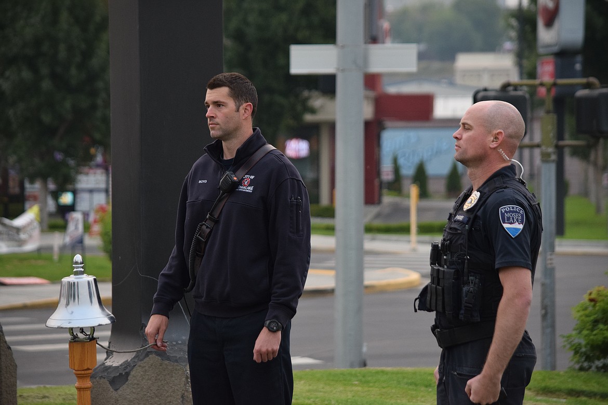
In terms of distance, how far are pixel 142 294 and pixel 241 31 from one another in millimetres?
55948

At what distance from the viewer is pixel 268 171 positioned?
23.8 ft

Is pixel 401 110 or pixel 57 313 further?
pixel 401 110

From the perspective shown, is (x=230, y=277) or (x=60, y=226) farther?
(x=60, y=226)

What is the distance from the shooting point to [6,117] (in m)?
57.5

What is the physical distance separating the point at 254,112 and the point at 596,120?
733 centimetres

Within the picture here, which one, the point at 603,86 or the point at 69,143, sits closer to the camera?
the point at 603,86

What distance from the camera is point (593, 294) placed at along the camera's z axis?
1462 centimetres

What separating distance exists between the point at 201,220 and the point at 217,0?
3.19 metres

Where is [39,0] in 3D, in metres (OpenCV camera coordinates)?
(-9.12, -6.96, 56.00)

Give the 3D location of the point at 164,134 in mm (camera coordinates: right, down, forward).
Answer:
(-863, -424, 10094)

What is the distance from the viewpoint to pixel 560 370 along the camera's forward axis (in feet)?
49.6

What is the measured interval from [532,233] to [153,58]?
13.7 feet

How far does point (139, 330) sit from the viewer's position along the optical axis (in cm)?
1007

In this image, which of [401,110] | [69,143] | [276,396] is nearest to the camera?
[276,396]

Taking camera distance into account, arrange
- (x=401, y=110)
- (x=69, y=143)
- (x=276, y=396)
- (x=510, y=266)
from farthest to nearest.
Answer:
(x=401, y=110) → (x=69, y=143) → (x=276, y=396) → (x=510, y=266)

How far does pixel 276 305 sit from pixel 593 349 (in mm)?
7817

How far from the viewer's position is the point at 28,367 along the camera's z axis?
1703cm

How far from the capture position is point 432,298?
6.68 meters

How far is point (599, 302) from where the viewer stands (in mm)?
14336

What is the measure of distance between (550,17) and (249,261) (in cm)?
3752

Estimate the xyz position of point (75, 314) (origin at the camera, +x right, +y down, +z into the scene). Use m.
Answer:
(-1.16, 0.57, 8.24)

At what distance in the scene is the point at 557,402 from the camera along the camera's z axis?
12203 millimetres
